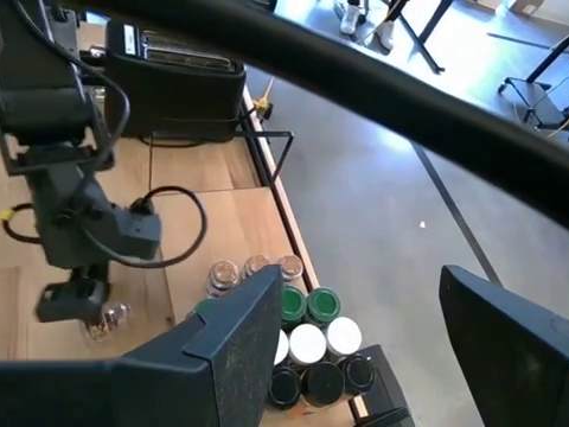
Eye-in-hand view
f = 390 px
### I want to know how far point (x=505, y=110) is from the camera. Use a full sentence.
Point (x=505, y=110) is at a depth of 290.6 cm.

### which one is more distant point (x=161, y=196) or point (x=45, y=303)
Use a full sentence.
Given point (x=161, y=196) and point (x=45, y=303), the farther one from the lens is point (x=161, y=196).

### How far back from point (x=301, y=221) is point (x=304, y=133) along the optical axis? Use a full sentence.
From the viewpoint, point (x=304, y=133) is farther than point (x=301, y=221) by approximately 35.3 cm.

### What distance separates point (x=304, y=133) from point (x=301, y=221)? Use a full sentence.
From point (x=304, y=133) to point (x=301, y=221) it is 59.3 cm.

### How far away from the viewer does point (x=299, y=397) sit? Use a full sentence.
The distance from the camera to point (x=299, y=397) is 41.2 cm.

